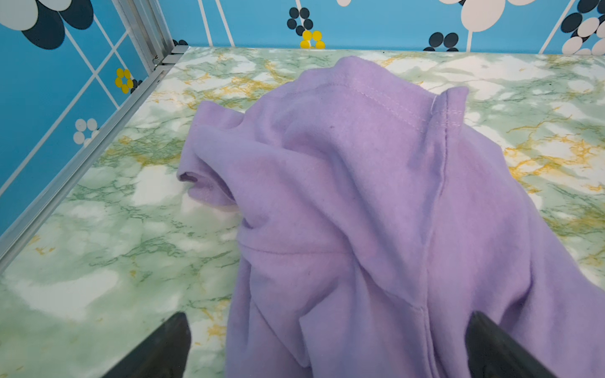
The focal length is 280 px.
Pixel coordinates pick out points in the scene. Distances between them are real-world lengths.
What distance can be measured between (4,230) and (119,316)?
193 millimetres

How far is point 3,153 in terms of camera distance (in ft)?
0.934

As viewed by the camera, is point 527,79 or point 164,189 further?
point 527,79

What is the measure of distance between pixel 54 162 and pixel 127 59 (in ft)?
0.564

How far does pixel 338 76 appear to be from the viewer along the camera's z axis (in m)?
0.175

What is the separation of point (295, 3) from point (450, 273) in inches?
15.52

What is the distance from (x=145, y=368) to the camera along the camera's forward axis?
8.1 cm

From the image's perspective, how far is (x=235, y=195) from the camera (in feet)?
0.572

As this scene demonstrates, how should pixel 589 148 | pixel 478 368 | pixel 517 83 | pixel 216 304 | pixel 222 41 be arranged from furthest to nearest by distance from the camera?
pixel 222 41 → pixel 517 83 → pixel 589 148 → pixel 216 304 → pixel 478 368

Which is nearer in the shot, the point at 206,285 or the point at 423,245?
the point at 423,245

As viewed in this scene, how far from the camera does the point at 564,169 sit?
22.9 cm

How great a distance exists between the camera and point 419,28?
1.268 ft

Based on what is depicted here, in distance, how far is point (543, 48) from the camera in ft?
1.241

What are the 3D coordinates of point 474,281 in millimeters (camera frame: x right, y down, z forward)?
(85, 42, 135)

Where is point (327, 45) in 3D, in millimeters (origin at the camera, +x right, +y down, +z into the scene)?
(40, -211, 425)

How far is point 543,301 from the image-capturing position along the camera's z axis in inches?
5.13

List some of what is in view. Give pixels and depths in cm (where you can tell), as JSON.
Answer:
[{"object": "metal rail", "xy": [35, 211]}, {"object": "cloth", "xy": [363, 192], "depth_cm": 14.2}]

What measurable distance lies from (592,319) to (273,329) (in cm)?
15.5
